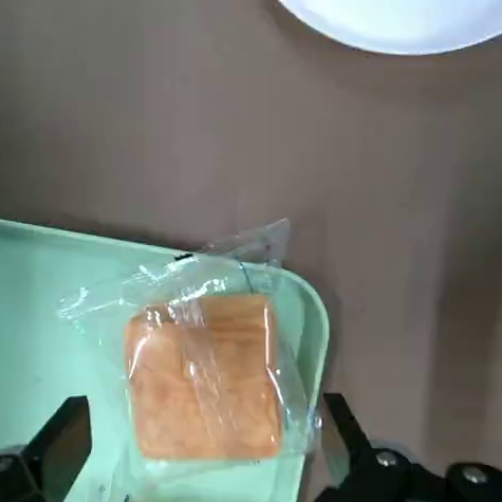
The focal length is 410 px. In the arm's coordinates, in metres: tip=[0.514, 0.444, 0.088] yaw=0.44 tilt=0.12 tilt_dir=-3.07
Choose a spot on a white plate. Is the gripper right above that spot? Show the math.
White plate: at (397, 26)
Where the gripper would land: (221, 368)
Offset right in the image: about 0.087 m
Offset up in the image: about 0.166 m
Image right, in the arm's axes = (cos(yaw), sin(yaw)) = (cos(0.44), sin(0.44)) = (0.905, 0.426)
Image up, in the arm's axes = (-sin(yaw), cos(yaw)) = (-0.426, 0.905)
Move = offset right * image right + offset up * image up = 0.087 * (0.905, 0.426) + 0.166 * (-0.426, 0.905) = (0.008, 0.187) m
New position = tip + move = (0.514, 0.444) + (0.008, 0.187) = (0.522, 0.631) m
Length of the move = sqrt(0.008^2 + 0.187^2) = 0.187 m
Lined up (within 0.02 m)? 0.187 >= 0.02, so no
